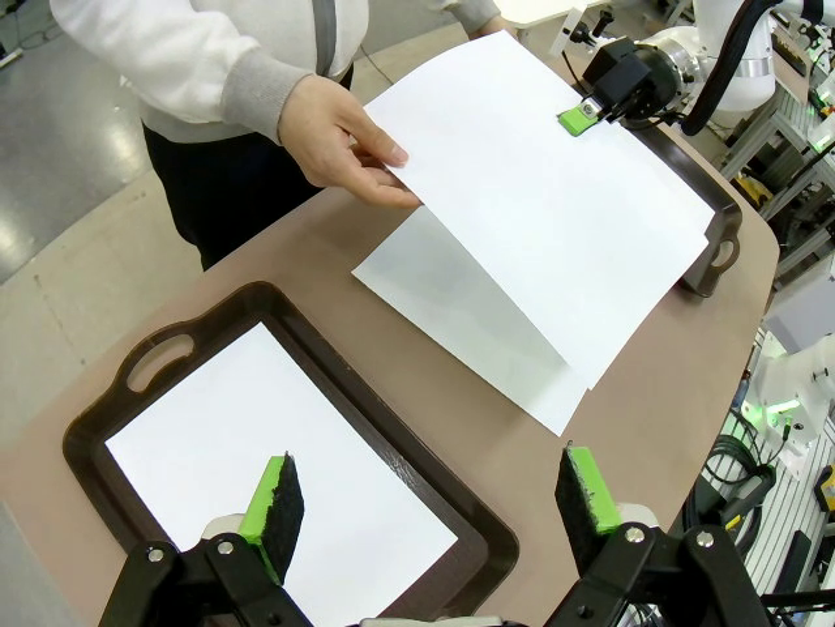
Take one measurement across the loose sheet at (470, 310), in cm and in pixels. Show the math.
True size ≈ 29.6 cm
Edge pixels: (385, 239), (579, 401)
Size in the image = √((579 − 385)² + (401 − 239)²) = 253 px
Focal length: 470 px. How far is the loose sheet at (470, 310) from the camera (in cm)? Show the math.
Distance = focal length × true size / size in the image = 470 × 29.6 / 253 = 55.0 cm
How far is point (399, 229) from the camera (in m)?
0.566
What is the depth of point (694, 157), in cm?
75.4
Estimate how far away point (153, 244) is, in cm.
145.9
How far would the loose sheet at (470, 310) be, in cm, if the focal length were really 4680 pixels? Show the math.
Distance = focal length × true size / size in the image = 4680 × 29.6 / 253 = 547.5 cm
